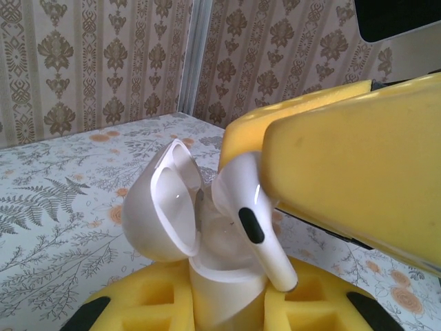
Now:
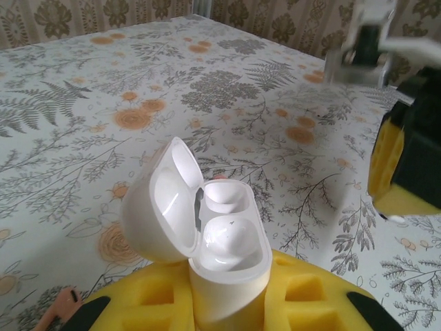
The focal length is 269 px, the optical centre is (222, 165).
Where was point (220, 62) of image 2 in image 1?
[202, 158]
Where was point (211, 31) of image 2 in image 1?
[193, 128]
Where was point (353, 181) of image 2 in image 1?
hidden
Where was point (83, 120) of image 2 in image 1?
[82, 216]
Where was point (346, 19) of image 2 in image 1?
hidden
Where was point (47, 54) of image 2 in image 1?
[51, 151]
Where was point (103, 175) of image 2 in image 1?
[99, 270]
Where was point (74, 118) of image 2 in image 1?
[73, 214]
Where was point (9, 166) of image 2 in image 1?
[14, 263]
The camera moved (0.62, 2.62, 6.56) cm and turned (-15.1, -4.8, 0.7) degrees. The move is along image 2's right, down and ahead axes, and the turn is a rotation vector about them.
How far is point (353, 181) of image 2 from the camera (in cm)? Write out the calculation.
Same point in image 1: hidden, so can't triangulate
Depth ≈ 31.2 cm
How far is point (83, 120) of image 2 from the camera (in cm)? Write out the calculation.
Same point in image 1: (82, 216)
Lens distortion: small
With the camera's turn undone = (82, 216) rotated by (15.1, 4.8, -0.7) degrees = (112, 145)
Disparity in x = 112 − 83 = 29 px
Pixels from centre = 112 − 222 = -110 px
Depth = (focal length × move right − pixels from centre × move ahead) / disparity = (269 × 0.62 − (-110) × 6.56) / 29 = (166.78 − (-721.6)) / 29 = 888.38 / 29 = 30.6 cm
